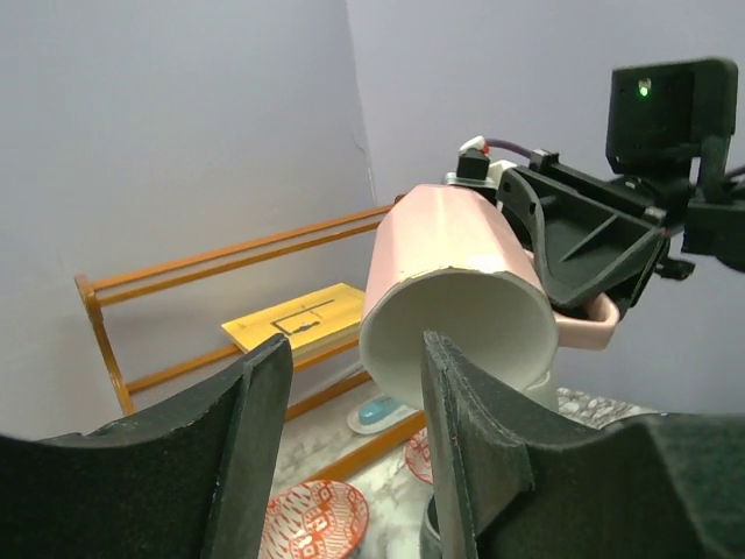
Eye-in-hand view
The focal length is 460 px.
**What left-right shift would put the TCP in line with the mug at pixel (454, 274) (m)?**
0.037 m to the right, approximately.

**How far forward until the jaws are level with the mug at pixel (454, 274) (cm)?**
About 3.3 cm.

